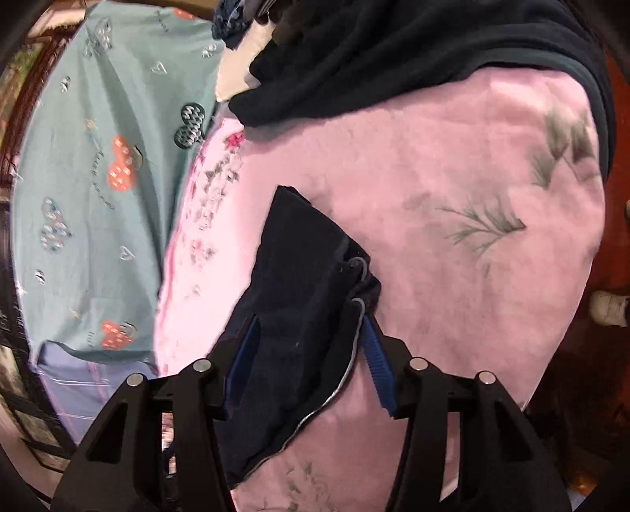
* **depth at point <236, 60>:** 39.3 centimetres
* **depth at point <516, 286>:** 8.2 centimetres
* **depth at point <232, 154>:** 45.2 centimetres
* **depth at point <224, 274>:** 37.3 centimetres
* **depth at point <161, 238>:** 63.8 centimetres
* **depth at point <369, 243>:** 15.7 centimetres
